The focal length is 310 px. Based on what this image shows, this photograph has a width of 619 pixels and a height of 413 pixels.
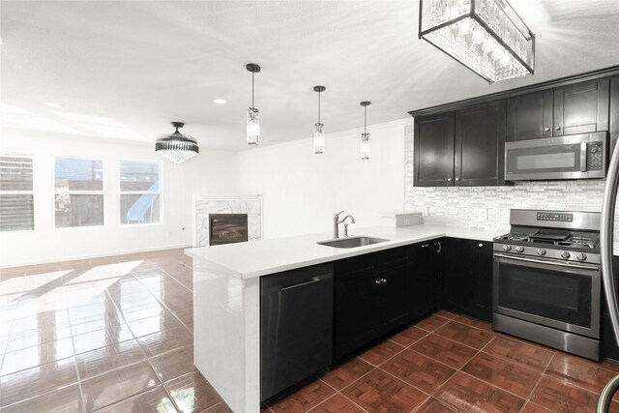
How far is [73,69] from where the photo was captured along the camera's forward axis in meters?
2.57

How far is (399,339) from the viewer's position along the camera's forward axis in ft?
9.00

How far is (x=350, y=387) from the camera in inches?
81.0

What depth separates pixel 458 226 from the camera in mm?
3775

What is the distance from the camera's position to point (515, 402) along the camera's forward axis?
6.24ft

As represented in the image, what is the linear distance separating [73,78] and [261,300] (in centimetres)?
269

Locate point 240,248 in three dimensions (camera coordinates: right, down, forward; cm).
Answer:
(-52, 31, 235)

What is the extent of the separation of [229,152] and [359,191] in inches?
162

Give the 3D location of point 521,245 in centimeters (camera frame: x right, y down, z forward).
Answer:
(183, 33, 268)

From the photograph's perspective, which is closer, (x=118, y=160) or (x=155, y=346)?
(x=155, y=346)

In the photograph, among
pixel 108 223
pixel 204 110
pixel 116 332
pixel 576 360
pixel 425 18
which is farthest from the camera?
pixel 108 223

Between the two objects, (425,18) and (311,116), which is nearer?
(425,18)

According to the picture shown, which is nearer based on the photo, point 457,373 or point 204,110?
point 457,373

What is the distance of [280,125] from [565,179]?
3425mm

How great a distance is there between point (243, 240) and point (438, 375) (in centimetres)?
551

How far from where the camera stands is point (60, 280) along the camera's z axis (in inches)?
176

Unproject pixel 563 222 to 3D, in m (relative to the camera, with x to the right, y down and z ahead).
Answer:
(2.37, 0.15, 2.89)

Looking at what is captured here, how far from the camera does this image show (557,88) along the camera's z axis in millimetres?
2766

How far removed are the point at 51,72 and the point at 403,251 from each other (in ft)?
11.2

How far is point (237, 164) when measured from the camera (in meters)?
7.90

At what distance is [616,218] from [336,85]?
275cm

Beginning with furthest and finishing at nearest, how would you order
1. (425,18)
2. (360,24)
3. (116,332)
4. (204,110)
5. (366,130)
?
(366,130), (204,110), (116,332), (360,24), (425,18)

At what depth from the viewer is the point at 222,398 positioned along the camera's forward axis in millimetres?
1945
